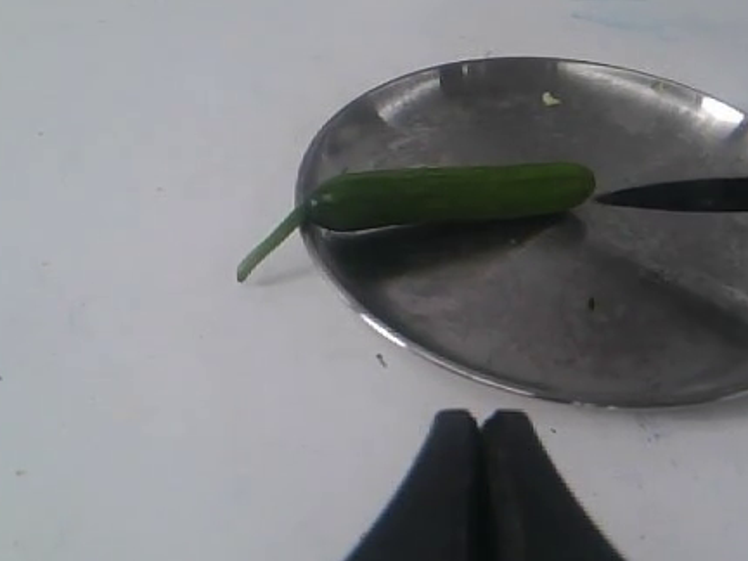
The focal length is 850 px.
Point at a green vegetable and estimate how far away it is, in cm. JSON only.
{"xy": [359, 201], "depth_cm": 33.8}
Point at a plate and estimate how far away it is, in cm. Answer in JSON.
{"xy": [598, 305], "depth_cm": 33.6}
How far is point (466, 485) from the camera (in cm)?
9.3
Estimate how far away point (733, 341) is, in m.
0.323
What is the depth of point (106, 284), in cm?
33.0
